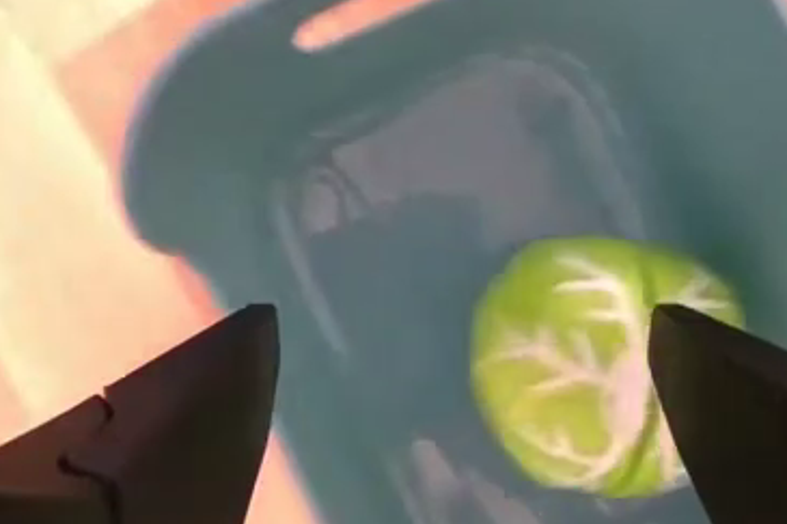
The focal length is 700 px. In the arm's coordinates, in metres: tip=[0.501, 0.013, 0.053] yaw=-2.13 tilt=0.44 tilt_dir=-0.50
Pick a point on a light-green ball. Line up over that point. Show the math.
Light-green ball: pixel (578, 367)
Where the gripper would land: (464, 332)
Offset right in the image: about 0.018 m
Offset up in the image: about -0.005 m
Image right, in the arm's axes = (cos(yaw), sin(yaw)) = (cos(-2.13), sin(-2.13)) = (-0.531, -0.848)
Image up, in the arm's axes = (-sin(yaw), cos(yaw)) = (0.848, -0.531)
Move = offset right * image right + offset up * image up = 0.018 * (-0.531, -0.848) + (-0.005) * (0.848, -0.531) = (-0.014, -0.013) m
Target = tip + move = (0.501, 0.013) + (-0.014, -0.013) = (0.487, 0.000) m
Distance to move = sqrt((-0.014)^2 + (-0.013)^2) = 0.019 m
Already lined up (within 0.02 m)? 0.019 < 0.02, so yes
